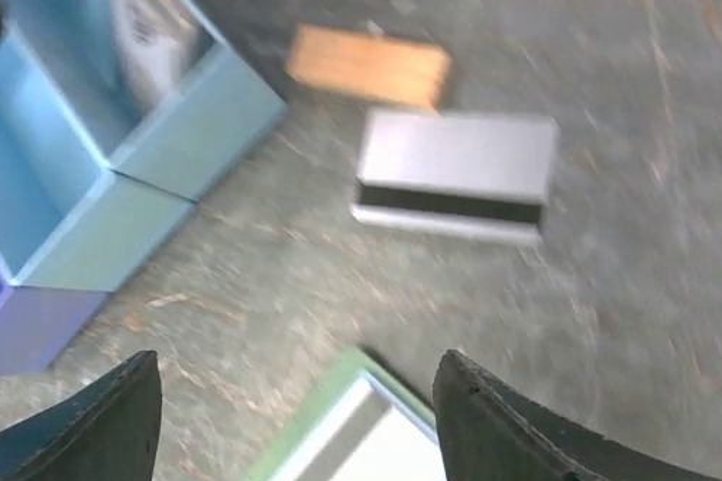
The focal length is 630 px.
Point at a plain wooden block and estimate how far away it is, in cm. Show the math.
Position in the image: (381, 68)
Opposite edges: (363, 96), (373, 36)
Span in pixels = √((373 - 363)² + (96 - 36)²) = 61 px
Physical span ≈ 2.8 cm
Depth = focal length × physical span / span in pixels = 630 × 2.8 / 61 = 28.9 cm
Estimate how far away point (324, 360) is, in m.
0.304
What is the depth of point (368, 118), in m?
0.302
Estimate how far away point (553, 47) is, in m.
0.270
